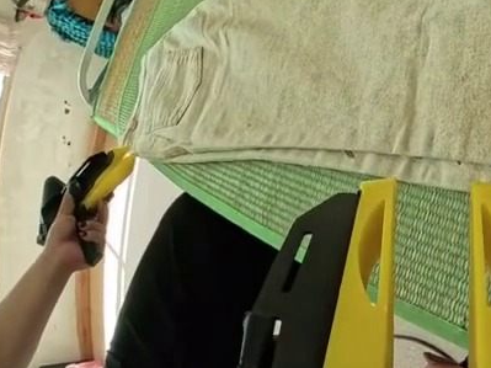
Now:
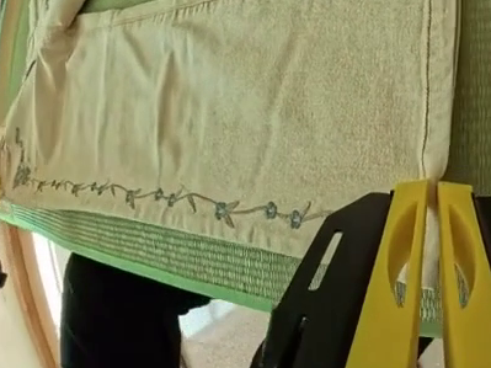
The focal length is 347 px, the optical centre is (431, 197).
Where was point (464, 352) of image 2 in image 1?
moved
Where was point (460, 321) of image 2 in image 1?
moved
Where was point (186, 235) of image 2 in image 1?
hidden
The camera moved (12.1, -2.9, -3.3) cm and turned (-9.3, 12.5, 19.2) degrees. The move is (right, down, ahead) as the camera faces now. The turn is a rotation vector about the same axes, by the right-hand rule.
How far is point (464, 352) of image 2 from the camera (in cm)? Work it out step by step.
In image 1: it moved, so can't triangulate
Depth by eye ≈ 6.7 cm
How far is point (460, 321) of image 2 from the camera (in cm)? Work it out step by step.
In image 1: it moved, so can't triangulate
Depth by eye ≈ 7.3 cm
